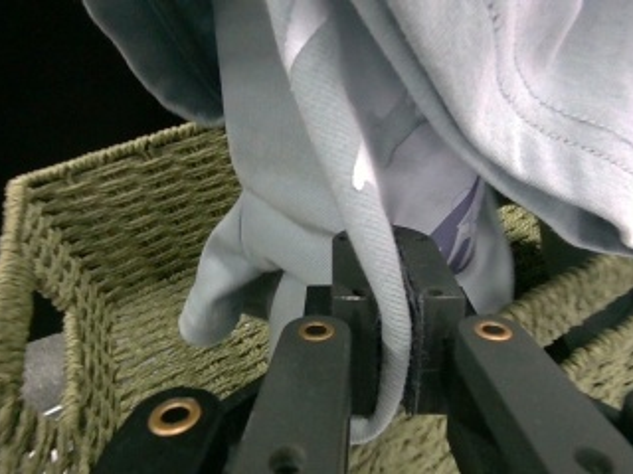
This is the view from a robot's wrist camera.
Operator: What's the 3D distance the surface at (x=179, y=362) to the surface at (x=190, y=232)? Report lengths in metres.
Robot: Roughly 0.101 metres.
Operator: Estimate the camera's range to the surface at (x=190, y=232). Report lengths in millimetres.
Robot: Roughly 338 millimetres.
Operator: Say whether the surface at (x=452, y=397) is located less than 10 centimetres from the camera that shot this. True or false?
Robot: True.
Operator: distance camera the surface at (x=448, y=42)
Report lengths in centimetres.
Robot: Roughly 6.6 centimetres.
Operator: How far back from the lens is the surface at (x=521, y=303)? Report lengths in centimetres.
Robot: Roughly 9.7 centimetres.
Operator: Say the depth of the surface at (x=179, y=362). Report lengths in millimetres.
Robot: Roughly 284 millimetres.
